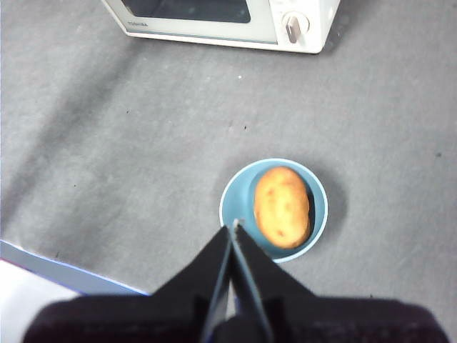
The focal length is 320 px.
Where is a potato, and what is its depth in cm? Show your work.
Position in the image: (281, 203)
Edges: (279, 166), (283, 248)
Apparent size = sqrt((283 - 279)**2 + (248 - 166)**2) = 82 px
Physical size ~ 9.3 cm
Distance = focal length * physical size / apparent size = 320 * 9.3 / 82 = 36.3 cm
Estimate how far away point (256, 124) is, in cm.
47.3
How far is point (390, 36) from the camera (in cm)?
47.0
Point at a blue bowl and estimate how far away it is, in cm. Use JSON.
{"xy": [237, 200], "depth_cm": 40.1}
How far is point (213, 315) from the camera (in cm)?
8.2
